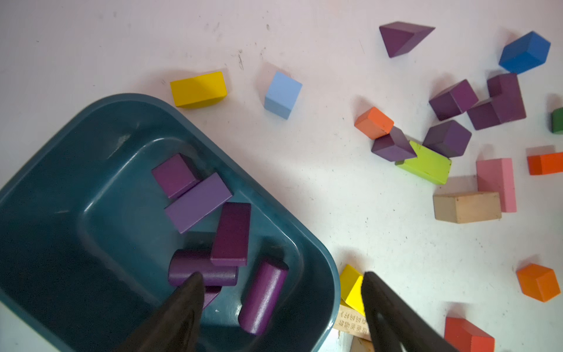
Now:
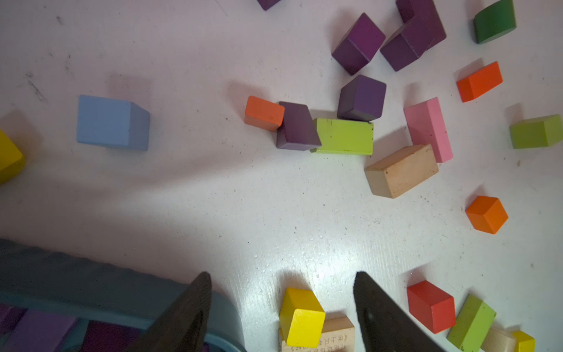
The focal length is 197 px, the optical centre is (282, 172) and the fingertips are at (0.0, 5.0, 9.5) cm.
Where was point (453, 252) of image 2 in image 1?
[497, 306]
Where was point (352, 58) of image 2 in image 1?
[447, 107]
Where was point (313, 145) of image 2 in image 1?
[410, 153]
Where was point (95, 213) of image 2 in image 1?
[242, 147]
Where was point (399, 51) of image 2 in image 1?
[483, 115]
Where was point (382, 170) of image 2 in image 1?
[453, 197]
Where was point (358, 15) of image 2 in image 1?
[459, 80]
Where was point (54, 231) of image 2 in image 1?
[215, 148]
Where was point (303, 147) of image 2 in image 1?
[398, 153]
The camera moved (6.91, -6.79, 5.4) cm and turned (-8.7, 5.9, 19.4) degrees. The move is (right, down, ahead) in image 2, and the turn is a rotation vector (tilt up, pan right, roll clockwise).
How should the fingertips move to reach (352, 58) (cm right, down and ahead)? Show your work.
Match in image 1: (447, 107)
Lens distortion: small
Without the rotation = (447, 107) rotated by (8.7, -5.9, -19.4) degrees = (392, 29)
Parallax in x = 392 - 352 = 40 px
Pixels from centre = 392 - 282 = 110 px
Depth = (focal length × move right - pixels from centre × move ahead) / parallax = (197 × 6.91 - 110 × 5.4) / 40 = (1361.27 - 594) / 40 = 767.27 / 40 = 19.2 cm
Right of the camera ≈ 6.8 cm
Down from the camera ≈ -10.5 cm
From the fingertips = (right, down, depth) - fingertips = (6.8, -10.5, 19.2) - (0.0, 5.0, 9.5) = (6.8, -15.5, 9.7) cm
Between the fingers? no
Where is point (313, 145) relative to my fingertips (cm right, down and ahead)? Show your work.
Match in image 1: (410, 153)
Lens distortion: small
Without the rotation = (410, 153) rotated by (8.7, -5.9, -19.4) degrees = (370, 87)
Parallax in y = 87 - 145 = -58 px
Pixels from centre = 87 - 172 = -85 px
Depth = (focal length × move down - pixels from centre × move ahead) / parallax = (197 × (-6.79) - (-85) × 5.4) / (-58) = (-1337.63 - (-459)) / (-58) = -878.63 / (-58) = 15.1 cm
Right of the camera = (x - centre x) × depth / focal length = (313 - 282) × 15.1 / 197 = 2.4 cm
Down from the camera = (y - centre y) × depth / focal length = (145 - 172) × 15.1 / 197 = -2.1 cm
From the fingertips = (right, down, depth) - fingertips = (2.4, -2.1, 15.1) - (0.0, 5.0, 9.5) = (2.4, -7.1, 5.6) cm
Between the fingers? no
